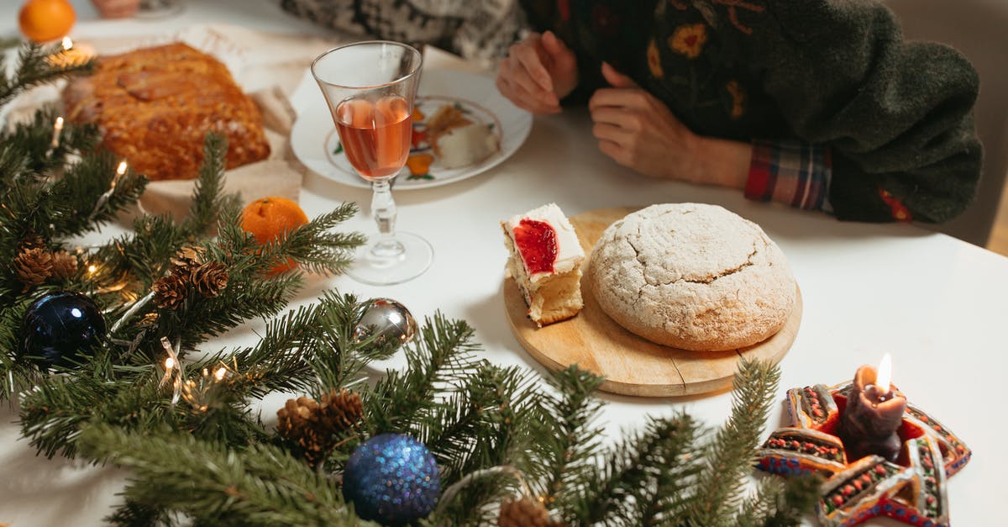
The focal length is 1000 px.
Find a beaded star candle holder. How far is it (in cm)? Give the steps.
Pixel: (870, 471)
Edges: (773, 433), (944, 487)
Apparent size = sqrt((944 - 773)^2 + (487 - 433)^2) = 179 px
True size ≈ 11.2 cm
Distance from the camera = focal length * true size / apparent size = 1000 * 11.2 / 179 = 62.6 cm
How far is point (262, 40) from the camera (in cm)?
122.4
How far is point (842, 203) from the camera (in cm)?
87.0
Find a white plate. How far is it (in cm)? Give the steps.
Pixel: (429, 98)
Edges: (294, 150), (530, 114)
Apparent size = sqrt((530 - 294)^2 + (150 - 114)^2) = 239 px
True size ≈ 24.3 cm
Distance from the camera = focal length * true size / apparent size = 1000 * 24.3 / 239 = 101.7 cm
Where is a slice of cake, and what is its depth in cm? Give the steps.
Pixel: (545, 262)
Edges: (533, 210), (558, 321)
Apparent size = sqrt((558 - 533)^2 + (321 - 210)^2) = 114 px
True size ≈ 8.5 cm
Distance from the camera = focal length * true size / apparent size = 1000 * 8.5 / 114 = 74.6 cm
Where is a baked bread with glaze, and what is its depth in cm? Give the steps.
Pixel: (167, 109)
Edges: (65, 89), (264, 134)
Apparent size = sqrt((264 - 65)^2 + (134 - 89)^2) = 204 px
True size ≈ 19.6 cm
Distance from the camera = focal length * true size / apparent size = 1000 * 19.6 / 204 = 96.1 cm
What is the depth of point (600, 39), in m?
0.970
